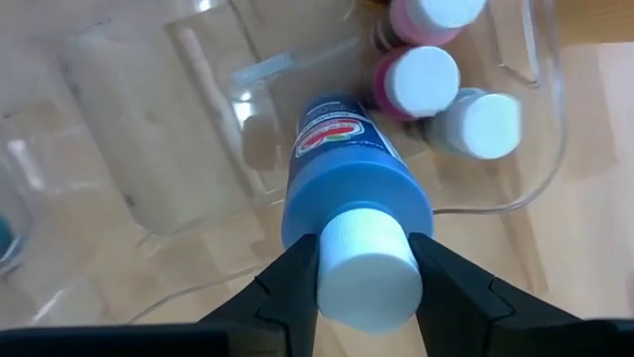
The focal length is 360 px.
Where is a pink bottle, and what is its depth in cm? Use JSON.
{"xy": [416, 84], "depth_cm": 14.0}
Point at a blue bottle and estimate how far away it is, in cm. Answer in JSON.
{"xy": [357, 201], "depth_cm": 10.8}
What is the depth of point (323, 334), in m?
0.283
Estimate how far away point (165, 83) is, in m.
0.229
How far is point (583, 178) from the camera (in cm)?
26.4
